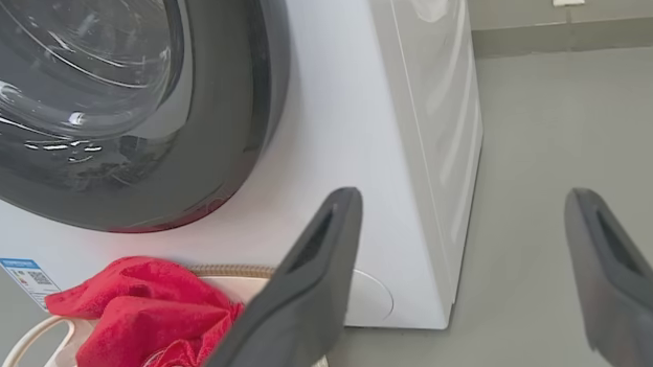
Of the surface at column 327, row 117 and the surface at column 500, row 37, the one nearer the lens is the surface at column 327, row 117.
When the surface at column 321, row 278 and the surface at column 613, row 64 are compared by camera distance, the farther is the surface at column 613, row 64.
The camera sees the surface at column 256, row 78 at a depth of four hundred thirty-seven millimetres.
